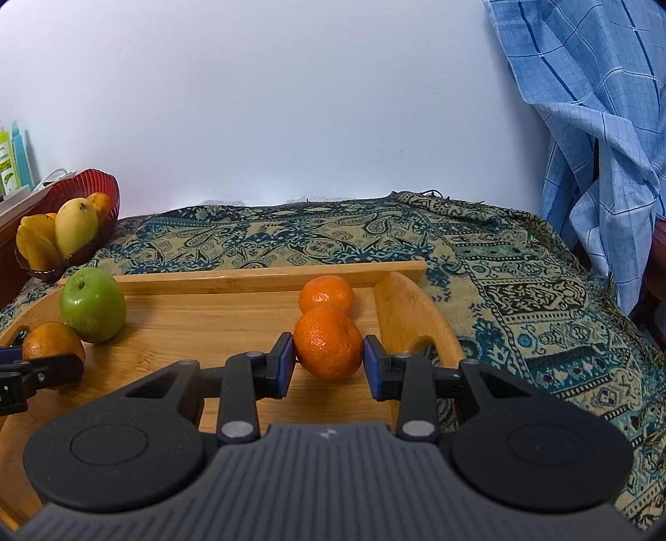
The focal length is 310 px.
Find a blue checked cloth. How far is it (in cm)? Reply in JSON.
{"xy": [560, 64], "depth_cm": 32.8}
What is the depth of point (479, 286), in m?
0.255
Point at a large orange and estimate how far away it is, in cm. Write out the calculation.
Location: (327, 338)
Endpoints: (327, 306), (327, 379)
Span in pixels = 379 − 306 = 73 px
Physical span ≈ 3.4 cm
Depth = focal length × physical span / span in pixels = 310 × 3.4 / 73 = 14.4 cm
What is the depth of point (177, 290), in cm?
25.1
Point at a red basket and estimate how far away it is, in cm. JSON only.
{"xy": [91, 181], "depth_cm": 41.7}
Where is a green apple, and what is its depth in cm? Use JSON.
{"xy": [93, 307], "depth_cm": 17.7}
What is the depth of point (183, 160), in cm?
52.4
